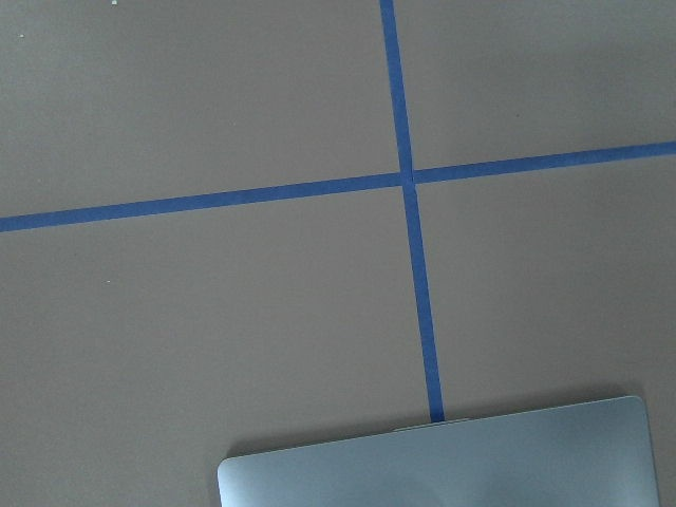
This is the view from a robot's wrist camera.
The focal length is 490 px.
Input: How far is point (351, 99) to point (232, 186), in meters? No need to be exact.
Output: Straight line: 0.10 metres.
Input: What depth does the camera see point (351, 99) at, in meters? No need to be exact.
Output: Somewhere near 0.35 metres.
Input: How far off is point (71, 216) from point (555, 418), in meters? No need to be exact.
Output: I get 0.37 metres.
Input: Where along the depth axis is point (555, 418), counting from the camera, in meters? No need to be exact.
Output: Roughly 0.35 metres.
